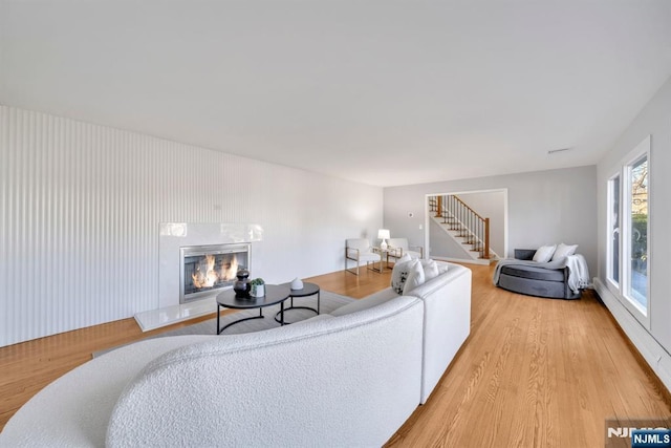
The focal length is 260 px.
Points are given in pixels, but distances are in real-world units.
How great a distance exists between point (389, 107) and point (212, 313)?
326 cm

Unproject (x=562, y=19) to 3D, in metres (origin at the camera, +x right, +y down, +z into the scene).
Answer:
(1.25, -1.13, 1.42)

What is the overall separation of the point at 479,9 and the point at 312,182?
4.38m

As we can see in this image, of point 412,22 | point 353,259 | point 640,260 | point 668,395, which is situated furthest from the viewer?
point 353,259

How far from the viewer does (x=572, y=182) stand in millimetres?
5059

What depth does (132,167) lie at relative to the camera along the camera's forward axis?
10.6 ft

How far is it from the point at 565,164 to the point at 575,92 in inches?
136

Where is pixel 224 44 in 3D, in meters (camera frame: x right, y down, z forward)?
(-0.70, -1.14, 1.64)

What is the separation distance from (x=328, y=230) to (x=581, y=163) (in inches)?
197

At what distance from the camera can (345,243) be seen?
21.1ft

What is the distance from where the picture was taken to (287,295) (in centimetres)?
286

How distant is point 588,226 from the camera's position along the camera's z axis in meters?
4.93

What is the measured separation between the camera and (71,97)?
7.50 feet

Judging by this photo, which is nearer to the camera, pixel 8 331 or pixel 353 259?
pixel 8 331

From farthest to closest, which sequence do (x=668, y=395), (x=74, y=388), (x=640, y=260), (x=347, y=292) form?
(x=347, y=292) → (x=640, y=260) → (x=668, y=395) → (x=74, y=388)

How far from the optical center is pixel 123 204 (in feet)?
10.4

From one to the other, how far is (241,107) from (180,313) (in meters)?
2.65

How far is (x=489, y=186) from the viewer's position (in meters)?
5.98

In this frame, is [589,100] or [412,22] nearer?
[412,22]

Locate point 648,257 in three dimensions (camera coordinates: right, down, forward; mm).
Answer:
(2816, 302, 2318)

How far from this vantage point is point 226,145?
3688 millimetres

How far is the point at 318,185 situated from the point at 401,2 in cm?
442
